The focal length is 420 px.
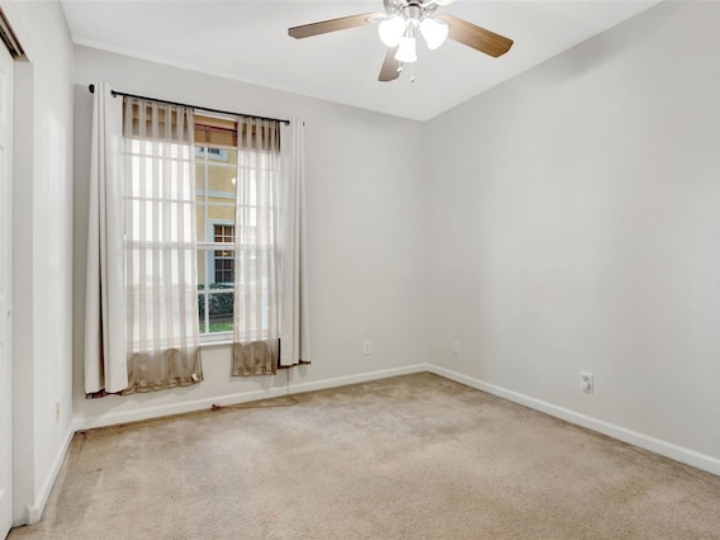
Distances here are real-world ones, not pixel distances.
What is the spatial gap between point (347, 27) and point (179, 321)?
2305 mm

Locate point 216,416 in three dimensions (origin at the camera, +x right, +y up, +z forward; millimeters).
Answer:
(-1070, -1091, 3152)

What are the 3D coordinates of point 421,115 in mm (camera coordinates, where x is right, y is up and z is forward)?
(634, 1580, 4277)

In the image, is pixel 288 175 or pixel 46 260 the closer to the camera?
pixel 46 260

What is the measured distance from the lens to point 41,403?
2.01m

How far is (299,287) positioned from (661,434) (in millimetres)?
2693

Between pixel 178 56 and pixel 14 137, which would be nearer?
pixel 14 137

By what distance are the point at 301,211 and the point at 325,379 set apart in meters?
1.54

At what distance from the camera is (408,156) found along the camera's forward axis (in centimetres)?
433

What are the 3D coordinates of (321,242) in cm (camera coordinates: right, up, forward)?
(-35, 25, 383)

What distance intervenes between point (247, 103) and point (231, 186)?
702 millimetres

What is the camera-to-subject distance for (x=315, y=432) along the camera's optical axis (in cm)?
282

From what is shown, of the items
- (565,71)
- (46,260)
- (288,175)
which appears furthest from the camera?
(288,175)

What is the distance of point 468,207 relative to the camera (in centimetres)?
387

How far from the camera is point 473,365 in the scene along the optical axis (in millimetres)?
3799

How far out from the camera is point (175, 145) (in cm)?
314

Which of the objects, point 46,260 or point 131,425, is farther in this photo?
point 131,425

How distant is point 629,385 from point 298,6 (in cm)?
308

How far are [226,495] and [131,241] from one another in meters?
1.88

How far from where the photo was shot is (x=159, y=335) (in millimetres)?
3093

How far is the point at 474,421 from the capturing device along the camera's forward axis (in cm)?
296

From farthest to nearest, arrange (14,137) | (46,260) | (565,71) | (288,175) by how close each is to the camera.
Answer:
(288,175) → (565,71) → (46,260) → (14,137)

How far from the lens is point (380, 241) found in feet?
13.7
